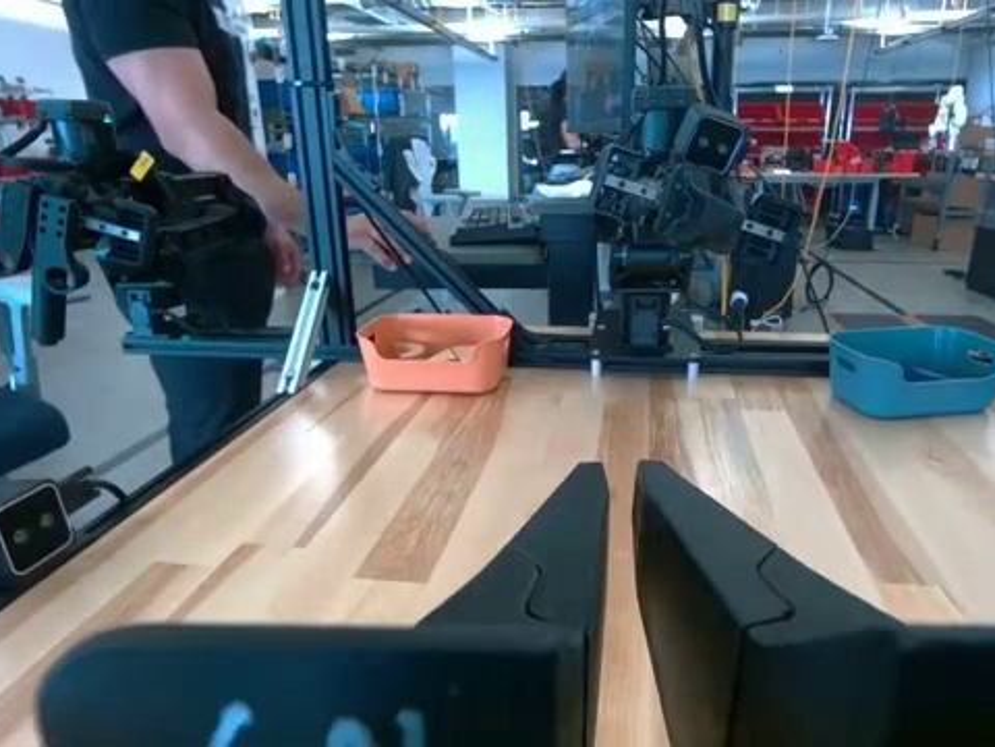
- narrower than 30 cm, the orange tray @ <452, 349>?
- yep
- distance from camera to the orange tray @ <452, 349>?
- approximately 74.0 cm
